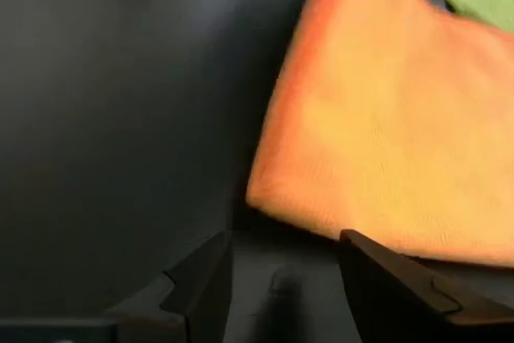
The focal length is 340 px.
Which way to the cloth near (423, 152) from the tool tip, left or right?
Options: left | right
right
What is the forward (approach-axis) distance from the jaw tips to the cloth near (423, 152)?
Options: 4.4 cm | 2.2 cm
4.4 cm
